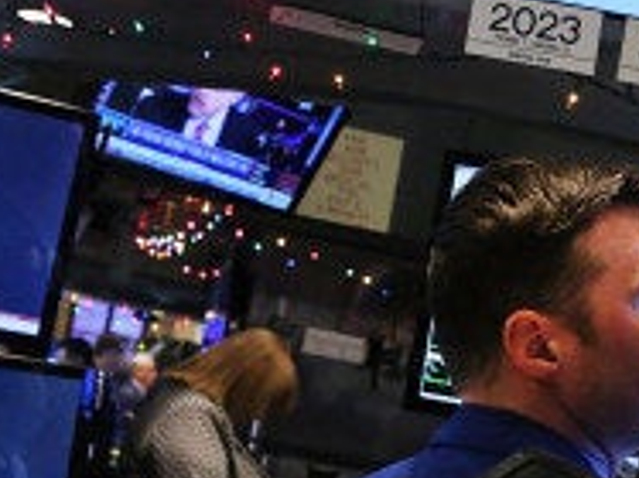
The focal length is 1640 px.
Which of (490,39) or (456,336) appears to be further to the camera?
(490,39)

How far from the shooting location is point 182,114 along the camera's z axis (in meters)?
7.61

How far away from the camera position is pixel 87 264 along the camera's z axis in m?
10.5

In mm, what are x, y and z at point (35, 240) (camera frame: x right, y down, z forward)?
(-421, 4, 2601)

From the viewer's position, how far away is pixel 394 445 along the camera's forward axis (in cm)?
879

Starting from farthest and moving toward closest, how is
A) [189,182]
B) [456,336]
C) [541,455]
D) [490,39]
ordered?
[189,182], [490,39], [456,336], [541,455]

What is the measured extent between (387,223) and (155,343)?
8.07ft

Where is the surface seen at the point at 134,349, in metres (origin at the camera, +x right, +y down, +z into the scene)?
(-1.15, 0.71, 10.78)

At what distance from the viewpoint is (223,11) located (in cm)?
470

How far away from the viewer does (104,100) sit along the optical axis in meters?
7.66

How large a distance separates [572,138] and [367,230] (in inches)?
60.3

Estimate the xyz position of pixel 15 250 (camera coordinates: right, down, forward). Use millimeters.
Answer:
(-451, 20, 2602)

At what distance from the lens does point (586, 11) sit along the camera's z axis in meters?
2.93

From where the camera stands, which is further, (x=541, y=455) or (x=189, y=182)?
(x=189, y=182)

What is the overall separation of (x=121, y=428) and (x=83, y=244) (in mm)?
2789

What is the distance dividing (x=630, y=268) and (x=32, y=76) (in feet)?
18.7

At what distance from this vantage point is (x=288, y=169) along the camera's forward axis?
7725mm

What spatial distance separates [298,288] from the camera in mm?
9675

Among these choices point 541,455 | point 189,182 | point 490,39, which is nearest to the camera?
point 541,455

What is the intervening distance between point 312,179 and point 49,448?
5.60 meters

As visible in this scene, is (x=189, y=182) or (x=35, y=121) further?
(x=189, y=182)

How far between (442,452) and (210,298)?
8.32 m

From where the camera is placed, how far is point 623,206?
214cm
